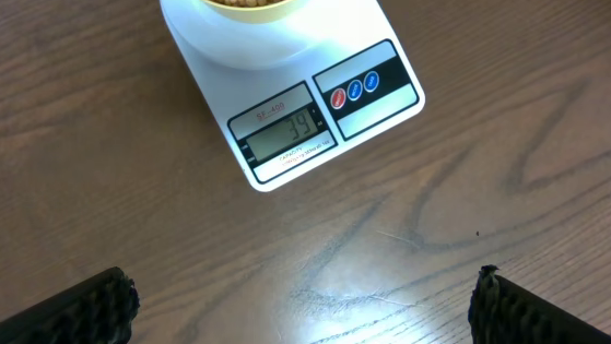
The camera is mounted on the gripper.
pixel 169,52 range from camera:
0.291 m
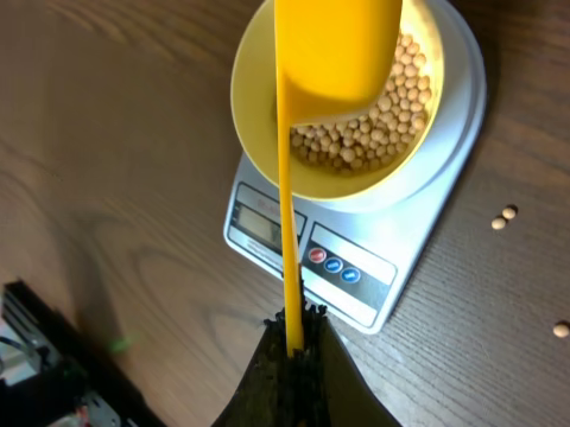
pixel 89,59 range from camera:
0.433 m
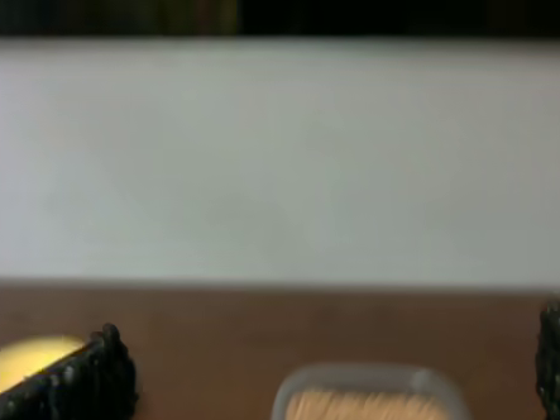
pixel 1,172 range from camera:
0.673 m
